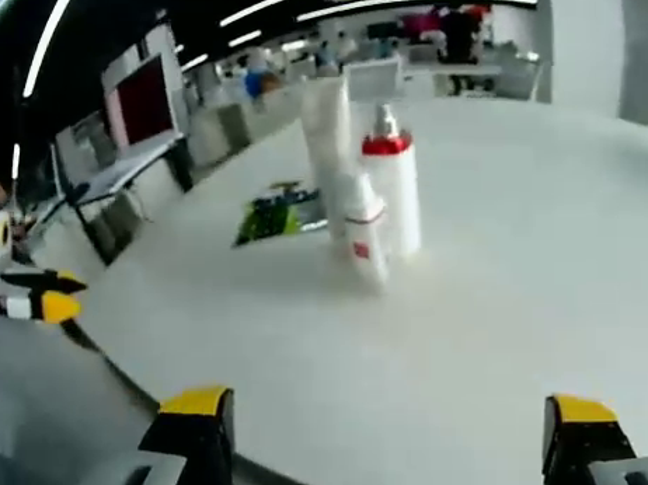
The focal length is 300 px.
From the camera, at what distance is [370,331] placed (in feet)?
0.773

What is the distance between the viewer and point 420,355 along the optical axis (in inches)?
8.04

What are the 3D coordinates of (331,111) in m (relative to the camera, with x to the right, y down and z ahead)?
(0.003, -0.106, 0.225)

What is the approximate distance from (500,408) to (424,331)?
8.8 centimetres

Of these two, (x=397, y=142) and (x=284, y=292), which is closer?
(x=397, y=142)

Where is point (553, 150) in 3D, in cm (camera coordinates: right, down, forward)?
(44.1, -19.5, 43.9)

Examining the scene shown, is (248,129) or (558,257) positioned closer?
(558,257)

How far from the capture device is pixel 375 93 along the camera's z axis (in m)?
1.774

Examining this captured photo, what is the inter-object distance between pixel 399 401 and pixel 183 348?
0.223 meters

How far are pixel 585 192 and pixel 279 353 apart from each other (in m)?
0.462

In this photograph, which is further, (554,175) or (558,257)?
(554,175)

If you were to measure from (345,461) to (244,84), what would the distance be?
3.381 metres

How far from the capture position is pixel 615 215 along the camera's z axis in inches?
10.07

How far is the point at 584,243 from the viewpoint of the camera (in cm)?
23.8

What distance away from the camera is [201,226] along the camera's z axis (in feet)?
1.630

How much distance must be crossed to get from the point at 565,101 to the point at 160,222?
298.6 cm

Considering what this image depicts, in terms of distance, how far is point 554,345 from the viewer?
16.8 cm

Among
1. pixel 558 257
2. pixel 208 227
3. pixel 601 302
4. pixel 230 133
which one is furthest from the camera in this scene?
pixel 230 133

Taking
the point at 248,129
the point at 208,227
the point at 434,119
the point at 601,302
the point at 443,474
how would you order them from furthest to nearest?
the point at 248,129
the point at 434,119
the point at 208,227
the point at 601,302
the point at 443,474

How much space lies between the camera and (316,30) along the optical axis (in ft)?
13.623

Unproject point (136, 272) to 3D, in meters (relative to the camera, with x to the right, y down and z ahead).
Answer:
(-0.328, 0.045, 0.439)

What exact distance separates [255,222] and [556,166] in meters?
0.512

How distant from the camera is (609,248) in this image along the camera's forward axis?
218mm
